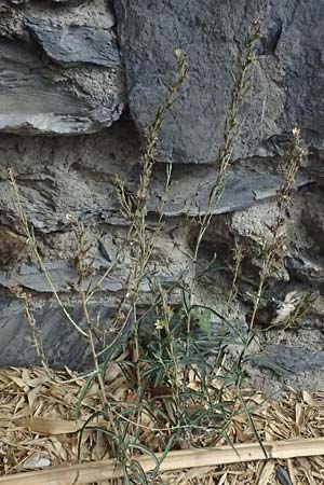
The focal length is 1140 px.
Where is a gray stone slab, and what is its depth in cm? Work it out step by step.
Location: (203, 186)
Edges: (151, 199), (309, 182)
Size in the image = sqrt((309 - 151)^2 + (199 - 182)^2) = 159 px
Real size: about 24.0 cm
Depth = focal length * real size / size in the image = 1140 * 24.0 / 159 = 172.1 cm
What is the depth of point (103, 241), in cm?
174.5
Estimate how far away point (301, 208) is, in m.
1.797
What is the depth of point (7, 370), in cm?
177.0
